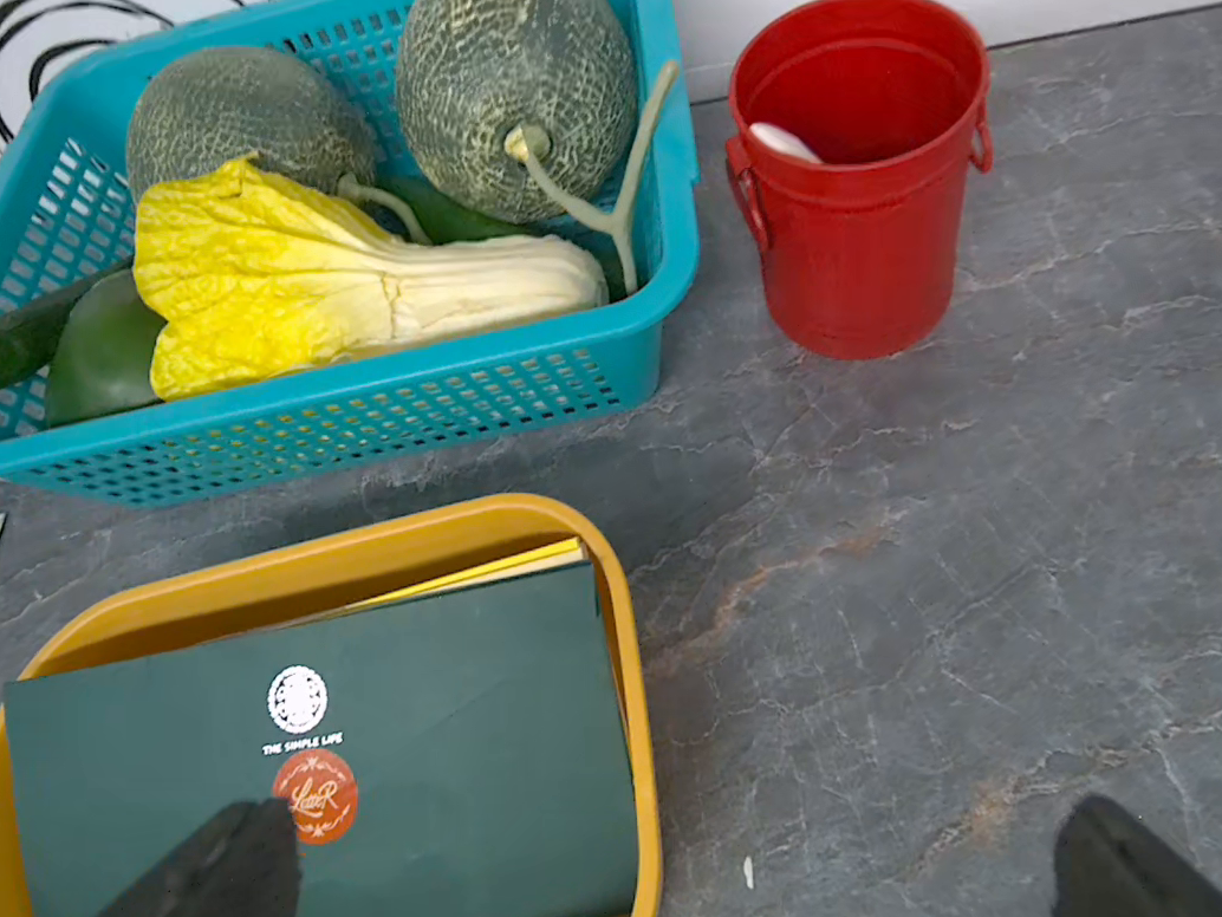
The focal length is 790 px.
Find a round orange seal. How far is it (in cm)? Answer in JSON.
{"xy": [319, 791], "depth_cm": 27.5}
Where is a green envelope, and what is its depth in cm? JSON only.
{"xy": [429, 717], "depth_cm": 27.2}
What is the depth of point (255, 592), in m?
0.303
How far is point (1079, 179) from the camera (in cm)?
40.2
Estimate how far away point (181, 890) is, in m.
0.077
